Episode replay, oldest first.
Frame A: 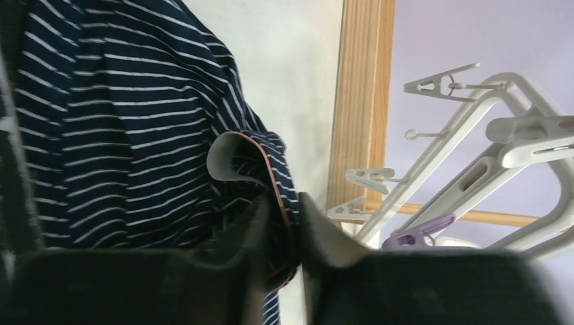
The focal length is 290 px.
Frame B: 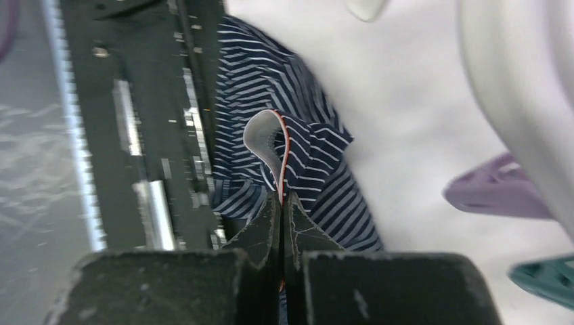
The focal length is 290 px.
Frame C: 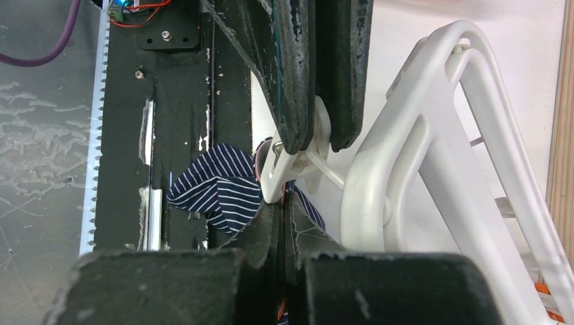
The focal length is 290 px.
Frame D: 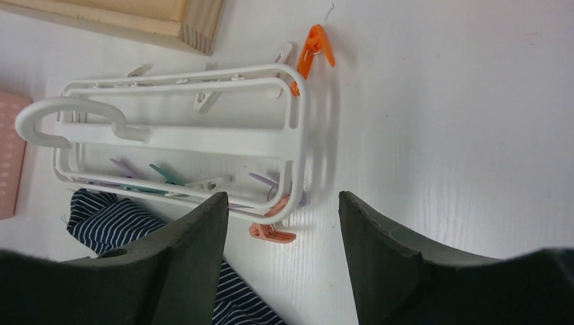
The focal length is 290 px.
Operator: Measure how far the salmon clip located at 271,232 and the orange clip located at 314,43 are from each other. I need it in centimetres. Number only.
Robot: 17.6
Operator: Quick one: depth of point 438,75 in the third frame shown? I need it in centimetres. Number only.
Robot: 10.8
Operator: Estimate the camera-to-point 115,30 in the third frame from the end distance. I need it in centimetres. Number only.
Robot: 26.8
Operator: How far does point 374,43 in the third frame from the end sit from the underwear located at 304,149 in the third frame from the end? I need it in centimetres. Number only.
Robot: 12.4
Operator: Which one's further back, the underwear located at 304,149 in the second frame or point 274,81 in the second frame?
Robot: point 274,81 in the second frame
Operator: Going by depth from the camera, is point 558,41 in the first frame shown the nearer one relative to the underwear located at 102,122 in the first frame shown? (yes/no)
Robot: no
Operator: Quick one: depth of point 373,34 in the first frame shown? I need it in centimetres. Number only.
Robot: 42.0
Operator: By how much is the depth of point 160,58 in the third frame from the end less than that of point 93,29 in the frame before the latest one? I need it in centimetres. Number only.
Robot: 7.1
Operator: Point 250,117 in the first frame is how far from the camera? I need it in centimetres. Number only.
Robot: 17.9
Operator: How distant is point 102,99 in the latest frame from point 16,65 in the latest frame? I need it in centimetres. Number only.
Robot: 21.0
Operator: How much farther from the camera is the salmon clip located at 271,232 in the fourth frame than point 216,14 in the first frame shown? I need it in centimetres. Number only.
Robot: 10.2
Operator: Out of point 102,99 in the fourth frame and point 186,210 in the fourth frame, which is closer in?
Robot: point 186,210 in the fourth frame
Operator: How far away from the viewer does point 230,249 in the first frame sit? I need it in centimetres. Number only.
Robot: 7.6
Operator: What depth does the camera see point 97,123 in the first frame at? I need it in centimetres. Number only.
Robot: 11.8
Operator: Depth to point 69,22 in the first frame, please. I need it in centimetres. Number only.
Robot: 10.8
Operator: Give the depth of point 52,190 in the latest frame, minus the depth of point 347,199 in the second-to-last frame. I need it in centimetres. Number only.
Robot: 33.8
